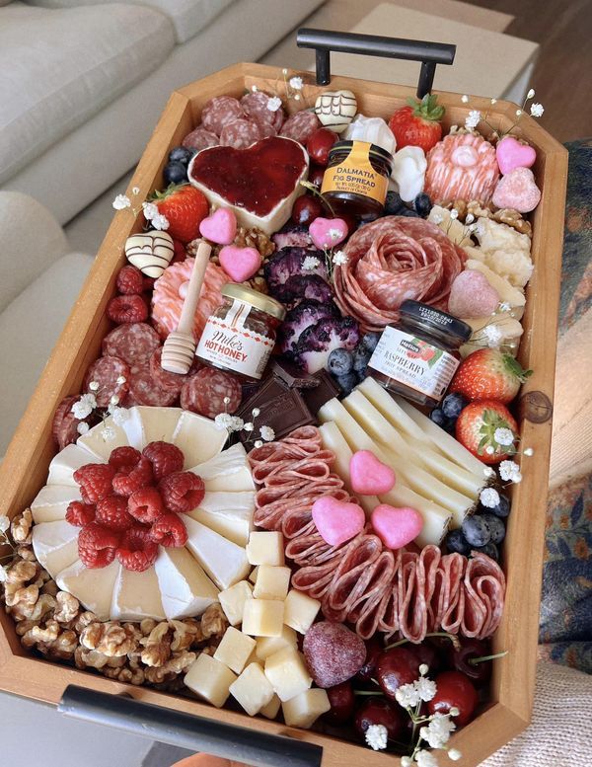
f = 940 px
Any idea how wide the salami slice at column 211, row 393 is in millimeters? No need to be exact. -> About 33 millimetres
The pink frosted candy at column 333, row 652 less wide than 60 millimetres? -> Yes
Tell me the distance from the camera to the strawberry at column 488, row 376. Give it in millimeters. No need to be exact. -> About 487 millimetres
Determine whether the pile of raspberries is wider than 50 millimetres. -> Yes
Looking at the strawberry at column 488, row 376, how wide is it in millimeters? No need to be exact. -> About 26 millimetres
